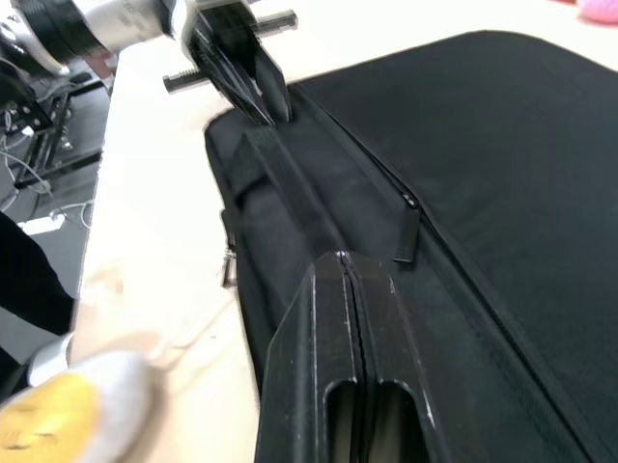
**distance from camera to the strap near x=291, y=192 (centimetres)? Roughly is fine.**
25 cm

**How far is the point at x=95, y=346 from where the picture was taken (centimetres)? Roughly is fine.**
24 cm

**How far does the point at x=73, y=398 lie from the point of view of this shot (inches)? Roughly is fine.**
7 in

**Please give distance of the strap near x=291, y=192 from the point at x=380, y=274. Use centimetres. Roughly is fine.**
17 cm

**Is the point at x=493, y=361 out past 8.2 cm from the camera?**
yes

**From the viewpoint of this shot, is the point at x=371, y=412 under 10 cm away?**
yes

